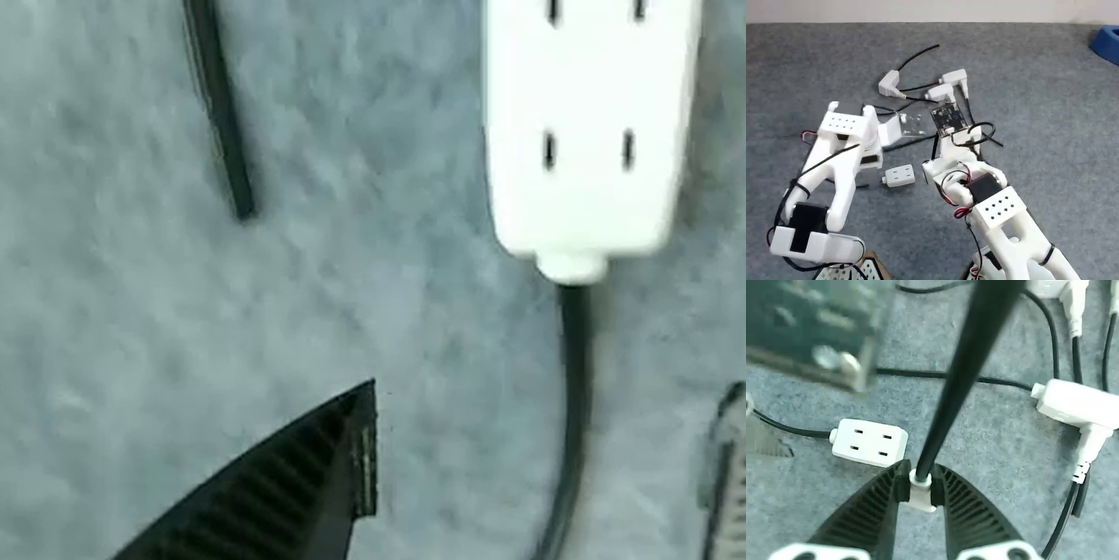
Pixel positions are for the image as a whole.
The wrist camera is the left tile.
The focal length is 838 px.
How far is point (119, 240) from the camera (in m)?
0.15
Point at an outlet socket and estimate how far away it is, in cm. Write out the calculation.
Position in the image: (592, 80)
Endpoints: (484, 99), (693, 99)
Span in the image = 693 - 484 = 209 px
True span: about 3.0 cm
Distance = focal length * true span / span in the image = 838 * 3.0 / 209 = 12.0 cm
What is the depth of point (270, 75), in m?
0.14
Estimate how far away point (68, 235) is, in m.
0.15
